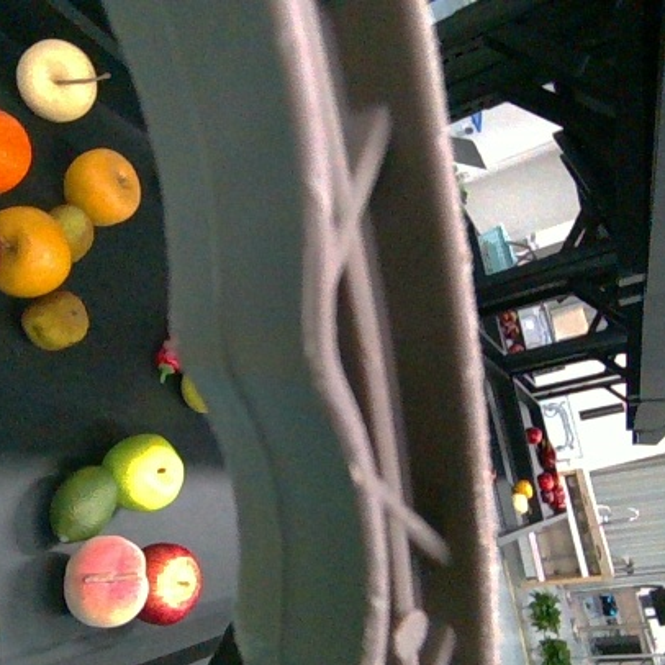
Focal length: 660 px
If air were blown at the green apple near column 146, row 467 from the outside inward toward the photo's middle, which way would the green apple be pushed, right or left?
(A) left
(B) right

(B)

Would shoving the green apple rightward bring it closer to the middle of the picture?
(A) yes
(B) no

(A)

